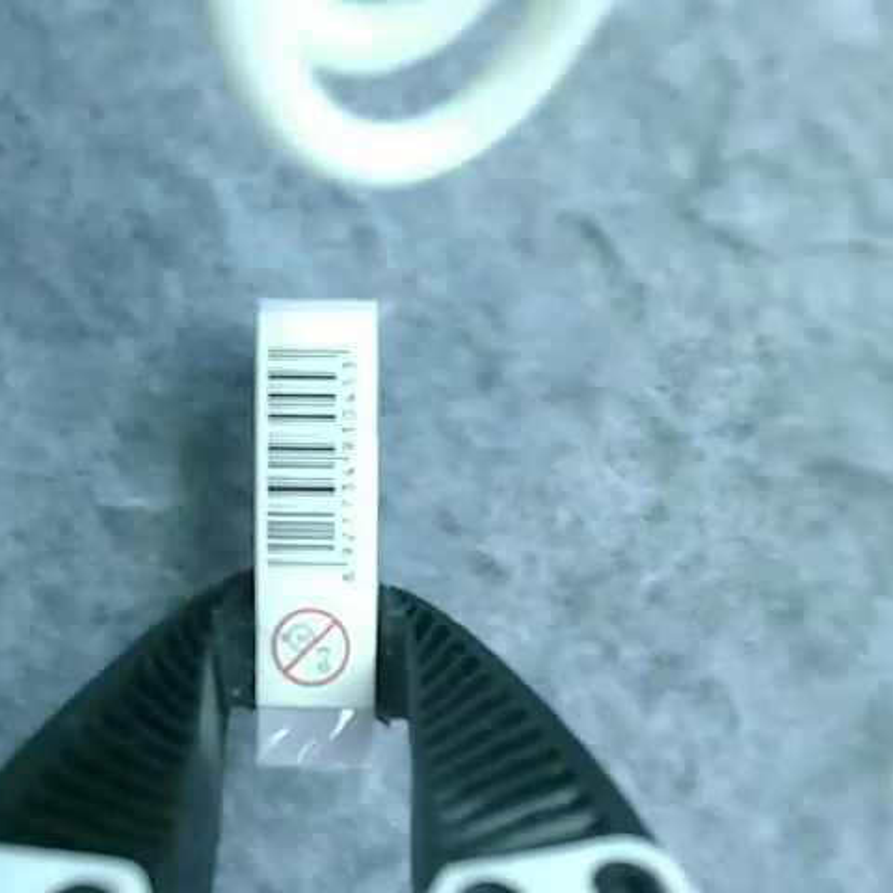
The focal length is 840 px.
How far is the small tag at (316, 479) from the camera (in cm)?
11.2
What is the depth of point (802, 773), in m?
0.143
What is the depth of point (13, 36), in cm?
11.9
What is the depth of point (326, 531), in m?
0.109
